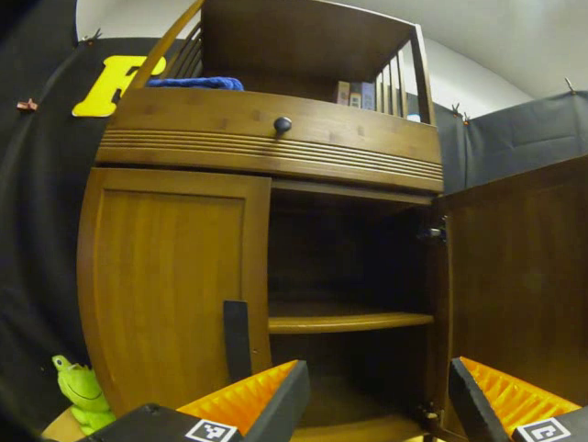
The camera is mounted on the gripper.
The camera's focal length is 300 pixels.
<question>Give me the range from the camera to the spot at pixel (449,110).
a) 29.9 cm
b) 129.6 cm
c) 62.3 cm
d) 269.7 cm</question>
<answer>b)</answer>
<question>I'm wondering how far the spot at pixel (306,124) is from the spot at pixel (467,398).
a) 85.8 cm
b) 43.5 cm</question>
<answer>b)</answer>
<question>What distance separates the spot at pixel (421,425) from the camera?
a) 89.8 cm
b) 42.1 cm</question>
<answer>b)</answer>
